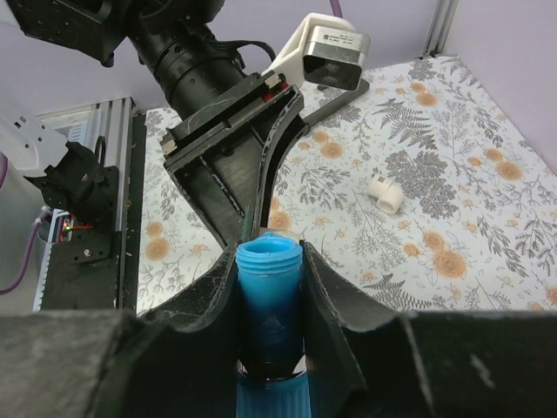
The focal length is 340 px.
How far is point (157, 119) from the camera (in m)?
0.728
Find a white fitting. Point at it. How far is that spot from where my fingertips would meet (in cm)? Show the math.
Where the fingertips would meet: pixel (272, 250), depth ~ 14.9 cm
White fitting: pixel (381, 187), depth ~ 54.1 cm
Forward = object depth - fingertip depth = 54.1 - 14.9 = 39.2 cm
Right of the fingertips ~ 16.8 cm
Down from the fingertips ~ -5.3 cm
Straight-line distance = sqrt(forward**2 + right**2 + down**2) = sqrt(39.2**2 + 16.8**2 + (-5.3)**2) = 43.0 cm
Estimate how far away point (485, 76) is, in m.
0.688
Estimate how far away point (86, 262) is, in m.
0.541
